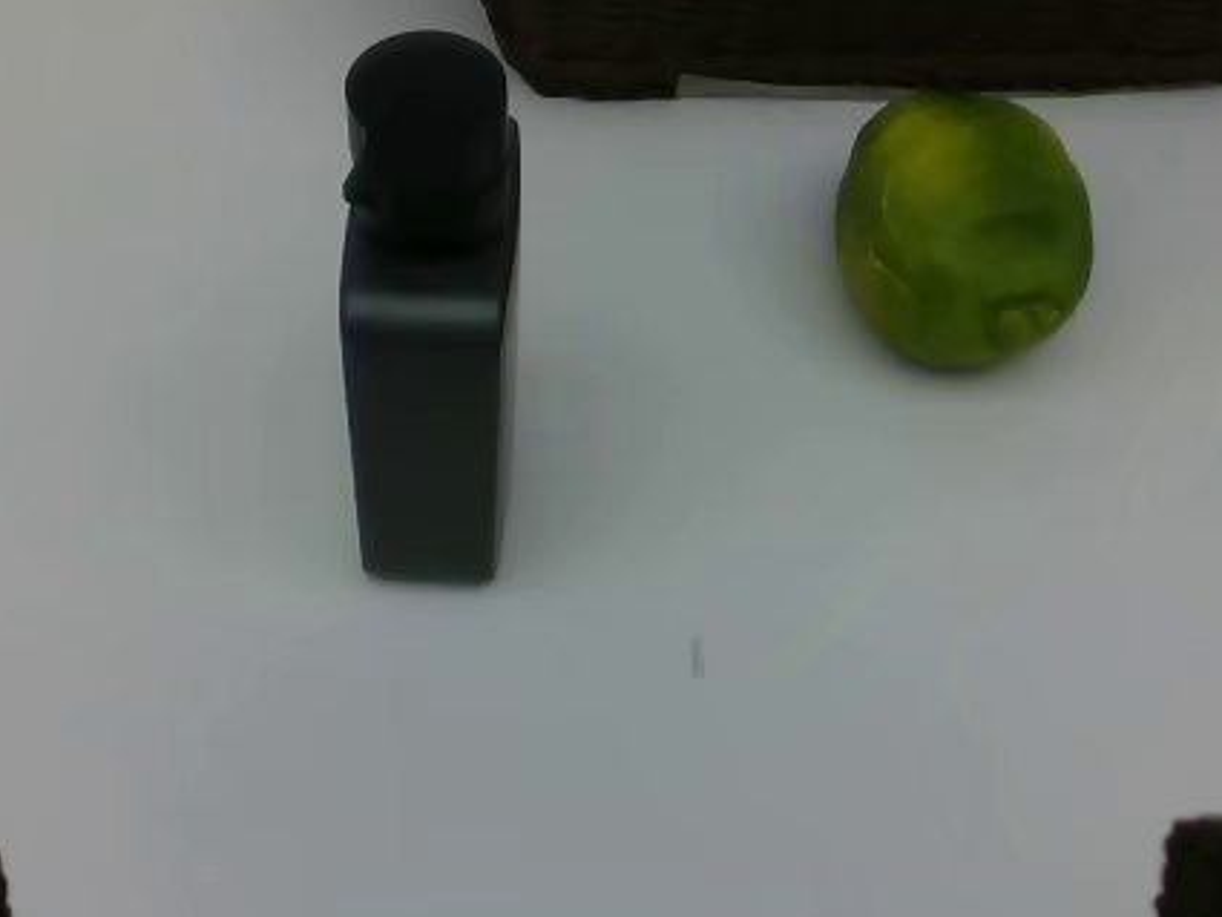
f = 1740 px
(1) How much jaw opening does the green citrus near (967, 228) require?
Solution: 2.6in
(2) Report the point-to-point distance between the dark green pump bottle near (432, 346) and the green citrus near (967, 228).
Solution: 6.5in
(3) what is distance of the dark green pump bottle near (432, 346) to the camera
Solution: 13.8in
